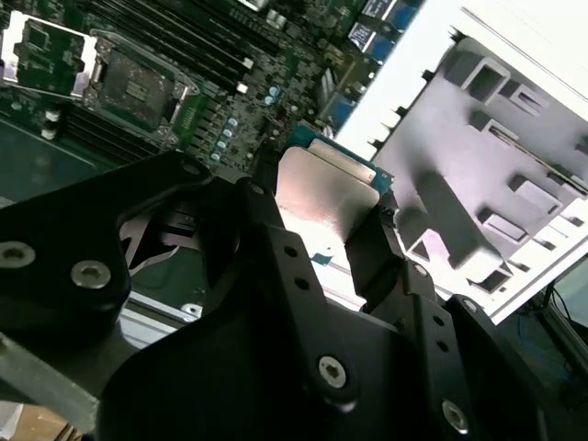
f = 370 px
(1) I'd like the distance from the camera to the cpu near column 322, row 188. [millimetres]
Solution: ~146 millimetres.
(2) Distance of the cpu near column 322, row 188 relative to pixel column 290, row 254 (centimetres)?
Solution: ~6.2 centimetres.
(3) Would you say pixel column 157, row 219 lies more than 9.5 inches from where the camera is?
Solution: No.
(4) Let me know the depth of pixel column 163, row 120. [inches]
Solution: ~13.9 inches.
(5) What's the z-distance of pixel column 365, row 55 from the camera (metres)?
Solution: ~0.221 metres.
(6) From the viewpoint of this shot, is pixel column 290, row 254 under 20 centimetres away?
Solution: Yes.
